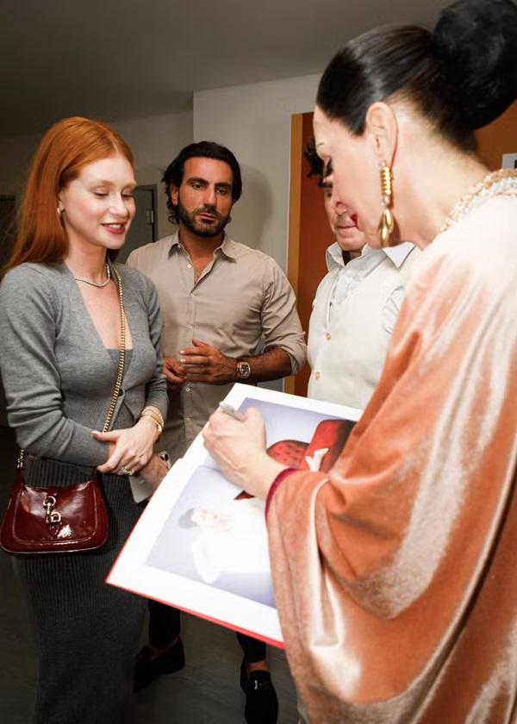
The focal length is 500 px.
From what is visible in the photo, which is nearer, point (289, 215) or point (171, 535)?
point (171, 535)

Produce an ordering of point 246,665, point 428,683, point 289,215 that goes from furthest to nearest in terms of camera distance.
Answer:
point 289,215, point 246,665, point 428,683

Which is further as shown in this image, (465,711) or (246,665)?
(246,665)

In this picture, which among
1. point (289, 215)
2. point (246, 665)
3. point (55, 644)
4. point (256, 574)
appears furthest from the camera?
point (289, 215)

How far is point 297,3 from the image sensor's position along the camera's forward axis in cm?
217

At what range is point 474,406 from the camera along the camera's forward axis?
53cm

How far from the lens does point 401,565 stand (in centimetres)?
56

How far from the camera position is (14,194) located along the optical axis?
4.80 metres

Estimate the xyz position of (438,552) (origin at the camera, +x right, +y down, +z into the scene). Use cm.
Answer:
(20, 21, 56)

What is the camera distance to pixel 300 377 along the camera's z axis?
3.07 metres

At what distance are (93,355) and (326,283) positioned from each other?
709mm

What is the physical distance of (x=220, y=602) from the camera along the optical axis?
0.69 metres

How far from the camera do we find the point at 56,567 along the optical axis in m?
1.12

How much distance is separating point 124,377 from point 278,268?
1.02 meters

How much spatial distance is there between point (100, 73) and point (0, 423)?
369 centimetres

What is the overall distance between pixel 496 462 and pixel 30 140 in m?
5.25

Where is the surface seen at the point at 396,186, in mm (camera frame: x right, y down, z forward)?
(181, -230, 660)

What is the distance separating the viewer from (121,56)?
2.79m

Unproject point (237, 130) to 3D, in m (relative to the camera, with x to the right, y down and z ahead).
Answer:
(-0.14, -1.49, 3.24)

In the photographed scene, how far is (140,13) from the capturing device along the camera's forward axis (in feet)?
7.50

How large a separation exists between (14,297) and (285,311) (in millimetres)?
1156

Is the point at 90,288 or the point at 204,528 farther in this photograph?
the point at 90,288

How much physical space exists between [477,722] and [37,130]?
518 centimetres
